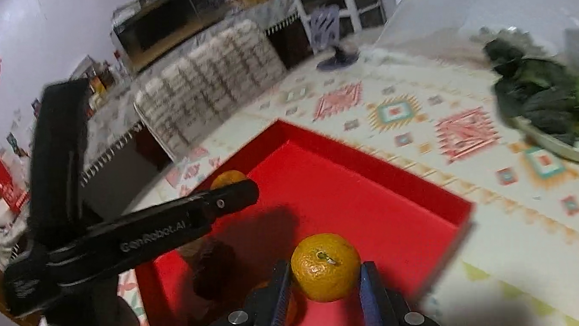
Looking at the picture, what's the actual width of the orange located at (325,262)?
31 mm
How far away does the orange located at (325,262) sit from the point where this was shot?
111 mm
